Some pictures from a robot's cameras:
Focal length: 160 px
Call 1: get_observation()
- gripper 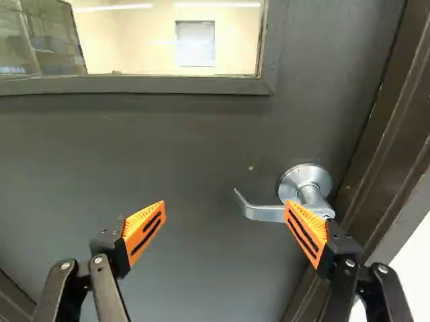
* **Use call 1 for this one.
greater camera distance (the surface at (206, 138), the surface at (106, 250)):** surface at (206, 138)
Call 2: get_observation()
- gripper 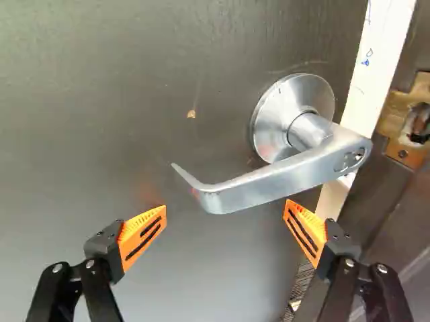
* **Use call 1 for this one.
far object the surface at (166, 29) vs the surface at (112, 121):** surface at (112, 121)
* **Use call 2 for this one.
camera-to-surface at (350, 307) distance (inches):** 3.1
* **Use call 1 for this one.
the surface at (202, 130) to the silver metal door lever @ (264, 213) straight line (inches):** 5.9
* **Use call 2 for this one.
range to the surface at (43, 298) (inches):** 3.1
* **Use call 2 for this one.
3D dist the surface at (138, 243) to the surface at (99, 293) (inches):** 2.0
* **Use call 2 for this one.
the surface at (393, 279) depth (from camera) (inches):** 3.6
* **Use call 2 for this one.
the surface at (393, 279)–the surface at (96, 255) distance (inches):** 7.3
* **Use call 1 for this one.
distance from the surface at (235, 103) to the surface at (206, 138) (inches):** 2.5
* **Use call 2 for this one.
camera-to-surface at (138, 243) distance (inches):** 5.3
